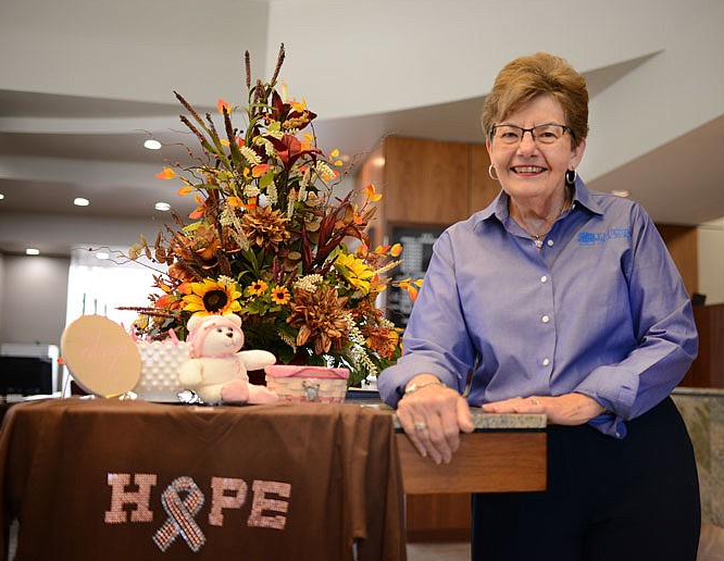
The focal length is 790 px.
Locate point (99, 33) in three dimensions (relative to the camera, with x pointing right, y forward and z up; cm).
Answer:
(-206, 620, 194)

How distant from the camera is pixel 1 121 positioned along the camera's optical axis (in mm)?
6967

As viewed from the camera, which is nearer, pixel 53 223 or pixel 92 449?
pixel 92 449

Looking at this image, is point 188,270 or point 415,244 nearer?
point 188,270

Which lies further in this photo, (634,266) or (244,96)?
(244,96)

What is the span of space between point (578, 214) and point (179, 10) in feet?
17.6

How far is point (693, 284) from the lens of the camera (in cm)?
777

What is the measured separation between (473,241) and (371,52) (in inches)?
184

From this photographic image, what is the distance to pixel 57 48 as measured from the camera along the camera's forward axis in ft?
20.3

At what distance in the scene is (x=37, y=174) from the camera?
7.99m

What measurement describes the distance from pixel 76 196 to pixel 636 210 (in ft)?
26.8

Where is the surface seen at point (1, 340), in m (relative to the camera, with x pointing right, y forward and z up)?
(-5.20, 11.40, -0.87)

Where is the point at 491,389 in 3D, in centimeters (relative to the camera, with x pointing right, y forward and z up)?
(23, 141, -19)

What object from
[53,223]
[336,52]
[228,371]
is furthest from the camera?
[53,223]

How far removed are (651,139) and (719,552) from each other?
360 centimetres

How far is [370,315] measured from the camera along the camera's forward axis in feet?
5.70

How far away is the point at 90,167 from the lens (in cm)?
803

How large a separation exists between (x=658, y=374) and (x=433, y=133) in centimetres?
525

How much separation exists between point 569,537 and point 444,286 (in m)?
0.49

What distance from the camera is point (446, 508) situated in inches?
231

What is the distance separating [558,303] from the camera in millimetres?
1397

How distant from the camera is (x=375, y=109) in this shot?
231 inches

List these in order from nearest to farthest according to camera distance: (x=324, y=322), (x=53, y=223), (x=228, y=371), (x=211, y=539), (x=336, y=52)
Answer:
(x=211, y=539) < (x=228, y=371) < (x=324, y=322) < (x=336, y=52) < (x=53, y=223)
